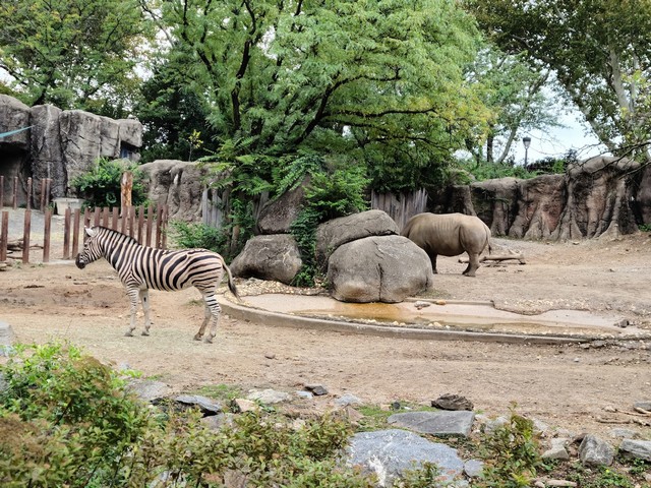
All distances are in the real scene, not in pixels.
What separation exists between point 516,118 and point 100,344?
92.1 feet

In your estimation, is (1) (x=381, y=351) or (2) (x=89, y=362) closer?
(2) (x=89, y=362)

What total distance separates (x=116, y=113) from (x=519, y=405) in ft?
104

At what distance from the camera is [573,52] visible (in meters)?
28.3

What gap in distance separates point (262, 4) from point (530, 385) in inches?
410

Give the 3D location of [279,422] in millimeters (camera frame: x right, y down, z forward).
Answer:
(-290, 1120, 4340)

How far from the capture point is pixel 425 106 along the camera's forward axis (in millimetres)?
14133

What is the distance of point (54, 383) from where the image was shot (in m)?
3.54

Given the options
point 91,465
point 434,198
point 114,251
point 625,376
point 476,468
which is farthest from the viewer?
point 434,198

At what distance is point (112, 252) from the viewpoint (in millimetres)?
8547

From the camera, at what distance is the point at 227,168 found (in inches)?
583

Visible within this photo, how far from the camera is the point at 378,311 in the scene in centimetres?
1073

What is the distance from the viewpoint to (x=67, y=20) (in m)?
30.9

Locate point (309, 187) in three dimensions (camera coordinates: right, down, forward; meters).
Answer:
(-0.31, -1.10, 13.42)

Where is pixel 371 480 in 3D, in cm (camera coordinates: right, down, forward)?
(20, 103, 301)

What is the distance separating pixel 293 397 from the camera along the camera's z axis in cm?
545

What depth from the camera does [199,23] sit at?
48.8ft

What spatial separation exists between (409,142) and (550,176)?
9818mm

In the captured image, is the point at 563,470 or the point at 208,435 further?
the point at 563,470

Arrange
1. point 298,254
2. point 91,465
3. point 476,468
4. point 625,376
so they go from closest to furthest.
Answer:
1. point 91,465
2. point 476,468
3. point 625,376
4. point 298,254

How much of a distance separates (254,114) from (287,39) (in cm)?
194

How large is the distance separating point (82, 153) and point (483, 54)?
16.2m

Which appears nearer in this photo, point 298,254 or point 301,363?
point 301,363
